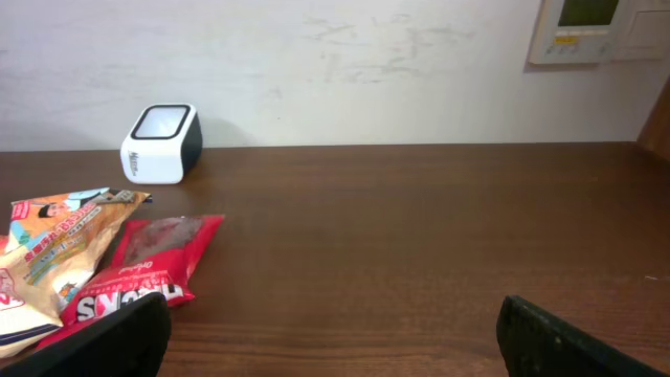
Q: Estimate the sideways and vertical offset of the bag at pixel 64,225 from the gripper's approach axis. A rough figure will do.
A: 25 cm left / 9 cm down
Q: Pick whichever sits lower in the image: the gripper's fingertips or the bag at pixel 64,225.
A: the gripper's fingertips
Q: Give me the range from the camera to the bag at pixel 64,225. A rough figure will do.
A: 31 cm
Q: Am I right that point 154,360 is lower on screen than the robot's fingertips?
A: yes
